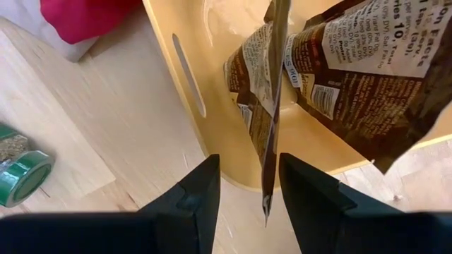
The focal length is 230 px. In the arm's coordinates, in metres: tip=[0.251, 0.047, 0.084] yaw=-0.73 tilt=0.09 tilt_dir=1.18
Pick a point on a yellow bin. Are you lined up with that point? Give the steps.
Yellow bin: at (203, 27)
Where the gripper would land: (242, 122)
Gap right in the image ~ -0.031 m
Gap up in the image ~ 0.073 m
Image right, in the arm's axes = (cos(yaw), sin(yaw)) = (cos(-0.73), sin(-0.73)) = (0.745, -0.667)
Image up, in the arm's axes = (-sin(yaw), cos(yaw)) = (0.667, 0.745)
Move = gap right * image right + gap up * image up = -0.031 * (0.745, -0.667) + 0.073 * (0.667, 0.745) = (0.026, 0.075) m
Target = tip + move = (0.251, 0.047) + (0.026, 0.075) = (0.277, 0.122) m
Distance to move = sqrt(0.026**2 + 0.075**2) = 0.079 m
Lined up (within 0.02 m)? 0.079 >= 0.02, so no
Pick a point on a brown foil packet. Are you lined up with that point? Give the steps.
Brown foil packet: at (368, 60)
Where the gripper would land: (242, 122)
Gap right in the image ~ 0.058 m
Gap up in the image ~ 0.049 m
Image right, in the arm's axes = (cos(yaw), sin(yaw)) = (cos(-0.73), sin(-0.73)) = (0.745, -0.667)
Image up, in the arm's axes = (-sin(yaw), cos(yaw)) = (0.667, 0.745)
Move = gap right * image right + gap up * image up = 0.058 * (0.745, -0.667) + 0.049 * (0.667, 0.745) = (0.076, -0.002) m
Target = tip + move = (0.251, 0.047) + (0.076, -0.002) = (0.327, 0.045) m
Distance to move = sqrt(0.076**2 + (-0.002)**2) = 0.076 m
Lined up (within 0.02 m)? 0.076 >= 0.02, so no
